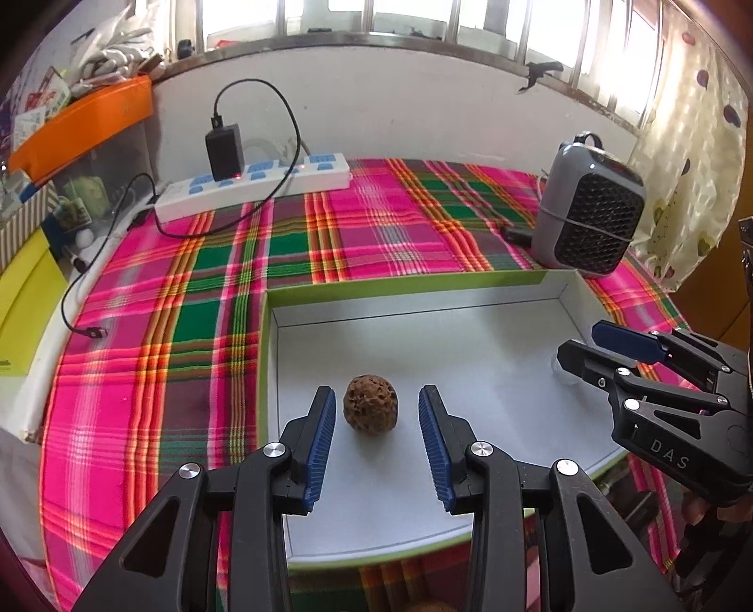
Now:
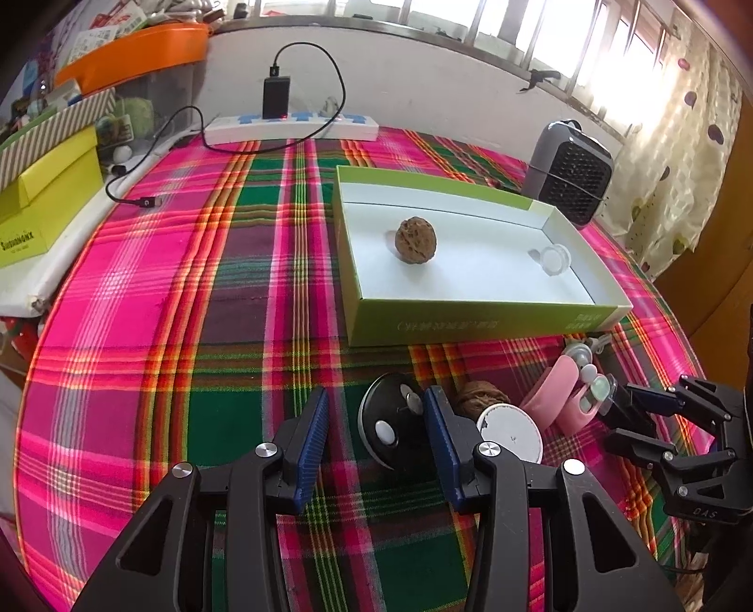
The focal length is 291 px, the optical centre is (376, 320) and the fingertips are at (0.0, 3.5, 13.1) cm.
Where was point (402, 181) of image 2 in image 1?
[361, 291]
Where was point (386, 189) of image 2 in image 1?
[339, 304]
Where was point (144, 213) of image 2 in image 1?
[94, 347]
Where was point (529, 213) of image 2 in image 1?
[542, 286]
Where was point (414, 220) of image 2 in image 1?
[362, 390]
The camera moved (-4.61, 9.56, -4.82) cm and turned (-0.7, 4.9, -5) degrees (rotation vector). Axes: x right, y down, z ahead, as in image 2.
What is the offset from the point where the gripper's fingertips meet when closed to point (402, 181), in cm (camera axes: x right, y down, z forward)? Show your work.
In image 1: (361, 291)
Lens distortion: too large to triangulate
Estimated depth ≈ 22.4 cm
Right of the camera ≈ 2.2 cm
Down from the camera ≈ -11.6 cm
Offset = (right, down, depth) - fingertips = (2.2, -11.6, 22.4) - (0.0, 3.5, 13.1) = (2.2, -15.1, 9.3) cm
Is that point where the fingertips would close? no
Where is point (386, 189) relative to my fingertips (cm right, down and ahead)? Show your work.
In image 1: (339, 304)
Lens distortion: too large to triangulate
Estimated depth ≈ 22.7 cm
Right of the camera ≈ 0.8 cm
Down from the camera ≈ -11.0 cm
Offset = (right, down, depth) - fingertips = (0.8, -11.0, 22.7) - (0.0, 3.5, 13.1) = (0.8, -14.5, 9.6) cm
Is that point where the fingertips would close? no
